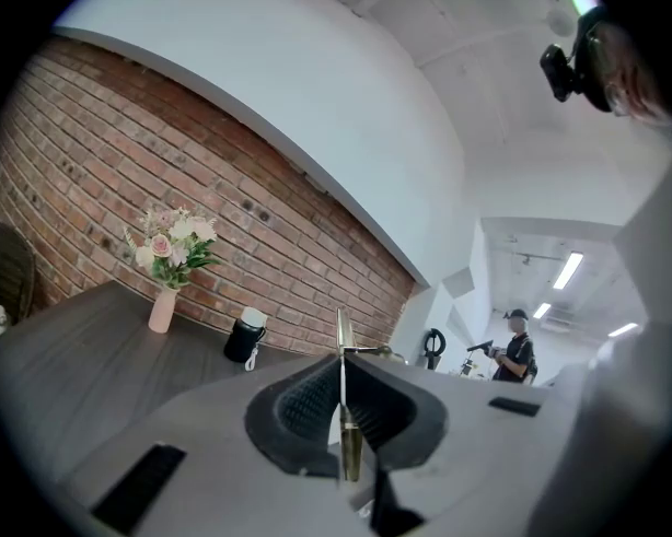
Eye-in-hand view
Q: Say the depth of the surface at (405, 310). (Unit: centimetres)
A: The surface at (405, 310) lies at roughly 112.2 cm from the camera.
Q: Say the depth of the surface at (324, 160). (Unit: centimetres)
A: The surface at (324, 160) lies at roughly 50.8 cm from the camera.
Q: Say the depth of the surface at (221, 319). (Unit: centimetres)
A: The surface at (221, 319) lies at roughly 51.1 cm from the camera.
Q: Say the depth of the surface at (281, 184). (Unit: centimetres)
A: The surface at (281, 184) lies at roughly 57.6 cm from the camera.
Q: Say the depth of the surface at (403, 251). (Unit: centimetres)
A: The surface at (403, 251) lies at roughly 81.2 cm from the camera.
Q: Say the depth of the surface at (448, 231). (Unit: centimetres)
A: The surface at (448, 231) lies at roughly 111.3 cm from the camera.
